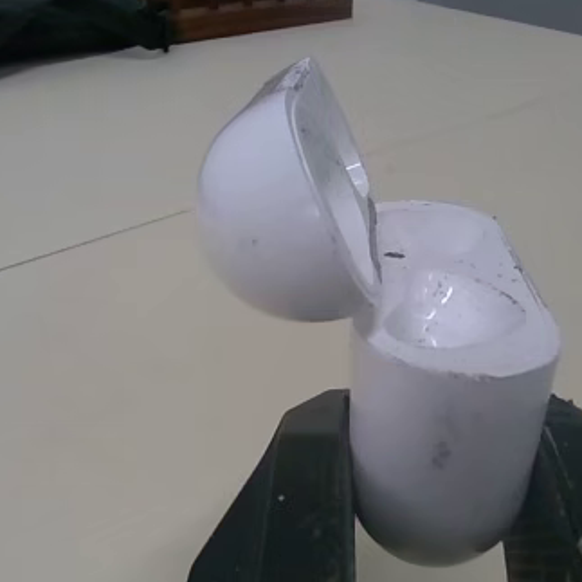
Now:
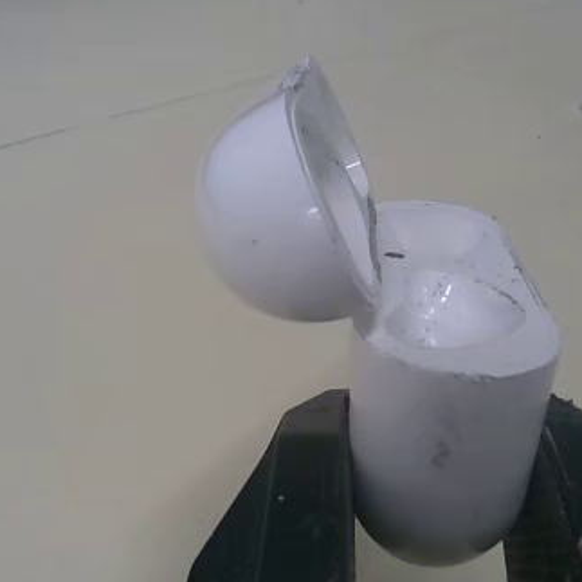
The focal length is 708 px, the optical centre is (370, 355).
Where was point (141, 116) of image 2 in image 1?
hidden
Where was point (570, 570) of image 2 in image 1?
on the gripper
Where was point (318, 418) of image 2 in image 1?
on the gripper
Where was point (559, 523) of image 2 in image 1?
on the gripper
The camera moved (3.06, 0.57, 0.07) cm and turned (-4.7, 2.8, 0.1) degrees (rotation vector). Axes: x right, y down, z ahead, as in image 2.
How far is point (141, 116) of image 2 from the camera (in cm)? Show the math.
Match in image 1: hidden, so can't triangulate
Depth ≈ 28.0 cm
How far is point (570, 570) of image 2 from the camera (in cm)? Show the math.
Match in image 1: it moves with the camera, so can't triangulate
Depth ≈ 6.4 cm
